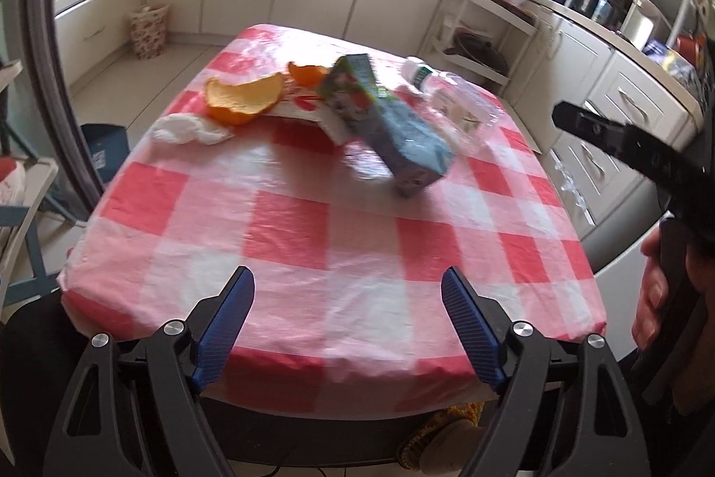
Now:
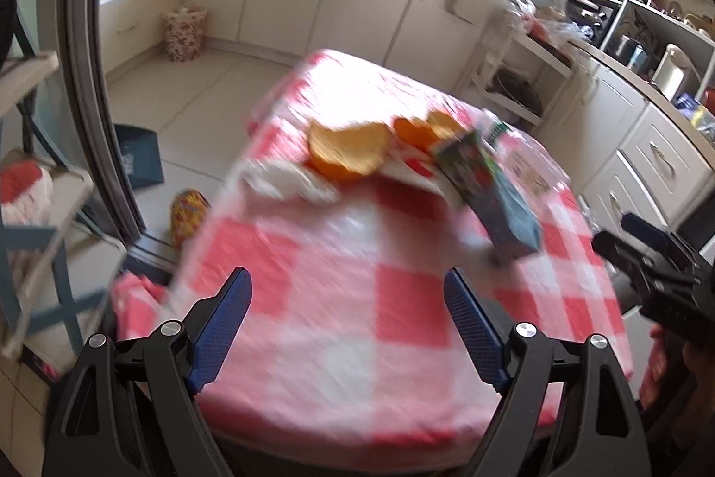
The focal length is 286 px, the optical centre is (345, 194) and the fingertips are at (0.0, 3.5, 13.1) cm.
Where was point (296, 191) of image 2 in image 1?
[191, 135]
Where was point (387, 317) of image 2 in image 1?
[258, 236]
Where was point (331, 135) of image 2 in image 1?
[233, 88]
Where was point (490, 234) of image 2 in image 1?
[385, 161]
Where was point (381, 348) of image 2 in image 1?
[246, 263]
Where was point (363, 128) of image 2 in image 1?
[263, 79]
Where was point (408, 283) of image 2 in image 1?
[289, 208]
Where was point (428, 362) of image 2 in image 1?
[297, 281]
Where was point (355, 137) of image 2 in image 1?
[255, 88]
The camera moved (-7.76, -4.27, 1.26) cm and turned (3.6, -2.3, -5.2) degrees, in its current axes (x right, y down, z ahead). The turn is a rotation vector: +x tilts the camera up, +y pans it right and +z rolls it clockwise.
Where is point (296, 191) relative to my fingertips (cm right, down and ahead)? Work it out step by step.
Match in image 1: (191, 135)
Lens distortion: too large to triangulate
Estimated depth ≈ 19.9 cm
Right of the camera = (x − centre x) × depth / focal length = (296 − 345) × 19.9 / 286 = -3.4 cm
Down from the camera = (y − centre y) × depth / focal length = (191 − 194) × 19.9 / 286 = -0.2 cm
Offset = (right, down, depth) − fingertips = (-3.4, -0.2, 19.9) − (0.0, 3.5, 13.1) = (-3.4, -3.7, 6.8) cm
Would closing now pinch that exact spot? no
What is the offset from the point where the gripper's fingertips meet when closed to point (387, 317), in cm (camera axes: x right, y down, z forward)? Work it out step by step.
Match in image 1: (258, 236)
Lens distortion: small
With the camera's turn undone = (258, 236) rotated by (-3.6, 2.3, 5.2) degrees = (265, 246)
Parallax in x = 265 − 387 = -122 px
Pixels from centre = 265 − 345 = -80 px
Depth = (focal length × move right − pixels from centre × move ahead) / parallax = (286 × (-7.76) − (-80) × 1.26) / (-122) = (-2219.36 − (-100.8)) / (-122) = -2118.56 / (-122) = 17.4 cm
Right of the camera ≈ 2.7 cm
Down from the camera ≈ 8.0 cm
Offset = (right, down, depth) − fingertips = (2.7, 8.0, 17.4) − (0.0, 3.5, 13.1) = (2.7, 4.5, 4.3) cm
Would closing now pinch that exact spot? no
